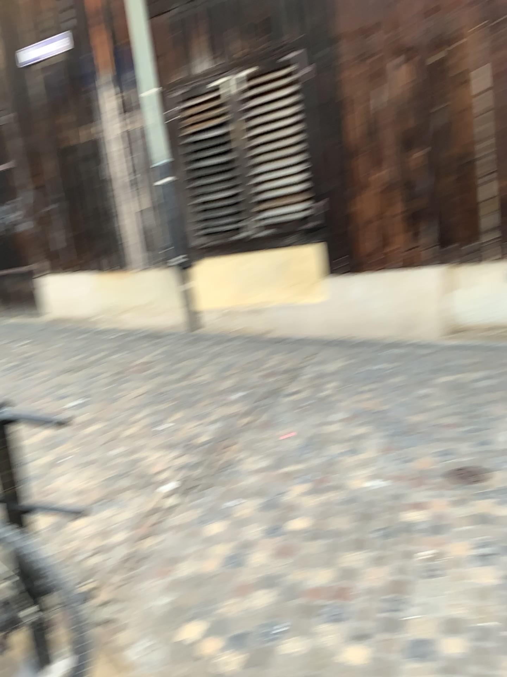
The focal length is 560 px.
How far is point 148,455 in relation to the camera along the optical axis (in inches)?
144

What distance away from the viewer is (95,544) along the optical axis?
2.72 meters

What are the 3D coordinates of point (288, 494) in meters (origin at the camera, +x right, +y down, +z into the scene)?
(0.18, 0.85, 3.03)

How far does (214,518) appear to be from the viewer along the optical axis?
2.88 m

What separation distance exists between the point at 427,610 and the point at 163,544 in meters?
1.24

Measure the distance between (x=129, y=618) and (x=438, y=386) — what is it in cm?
291

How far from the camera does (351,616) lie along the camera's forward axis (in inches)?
82.2

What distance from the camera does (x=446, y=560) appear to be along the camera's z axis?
7.60ft

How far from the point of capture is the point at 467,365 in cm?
471

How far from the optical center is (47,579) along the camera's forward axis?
1.67 m

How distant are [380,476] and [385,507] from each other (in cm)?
33

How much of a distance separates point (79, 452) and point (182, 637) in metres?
1.88

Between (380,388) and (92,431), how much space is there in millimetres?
2210

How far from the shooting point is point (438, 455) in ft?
10.6

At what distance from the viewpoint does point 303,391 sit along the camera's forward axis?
461 cm

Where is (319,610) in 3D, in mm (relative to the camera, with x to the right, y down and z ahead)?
(246, 1038, 2139)

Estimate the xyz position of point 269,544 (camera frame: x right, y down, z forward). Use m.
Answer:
(0.07, 0.96, 2.60)
